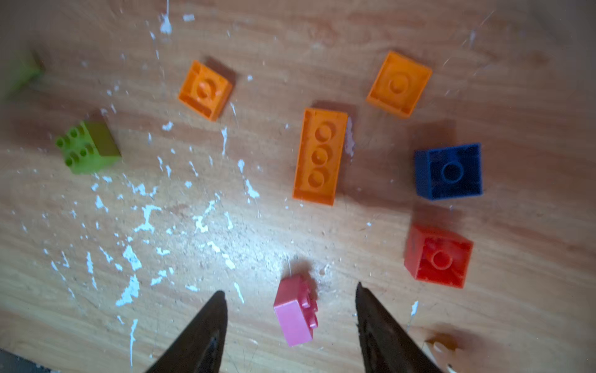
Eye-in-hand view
Based on the wrist camera, what up or down move of the end effector aligns it with the long orange brick located at (319,157) in inches? Count down as positive.

-1.3

Relative to where the hand is now, is the long orange brick located at (319,157) left or right?

right

what's the side-to-side gap from the fingers to the red brick located at (439,257)
Answer in inches. Count left as positive.

-4.1

Fingertips: closer than 10 inches to the blue brick located at (448,171)?

yes

how far forward must the claw go to be level with the pink brick located at (295,311)
Answer in inches.

1.3

The red brick located at (439,257): how far in front of the fingers, along the direction the hand points in inches?

1.9

